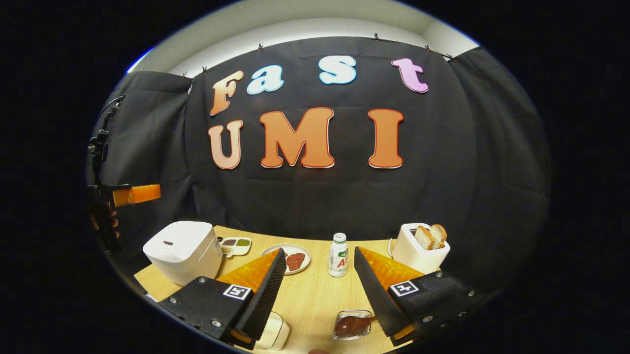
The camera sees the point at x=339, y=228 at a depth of 0.746 m.
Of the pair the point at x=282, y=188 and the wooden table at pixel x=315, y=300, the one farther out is the point at x=282, y=188.
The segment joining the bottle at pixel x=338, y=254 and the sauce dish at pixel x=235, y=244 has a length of 0.505 m.
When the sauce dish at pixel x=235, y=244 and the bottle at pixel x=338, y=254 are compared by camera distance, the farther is the sauce dish.
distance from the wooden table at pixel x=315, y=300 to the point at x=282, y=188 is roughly 0.568 m
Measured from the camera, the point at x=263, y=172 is 0.748 m away.
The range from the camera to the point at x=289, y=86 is 0.636 m.
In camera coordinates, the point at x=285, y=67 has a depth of 0.612 m.
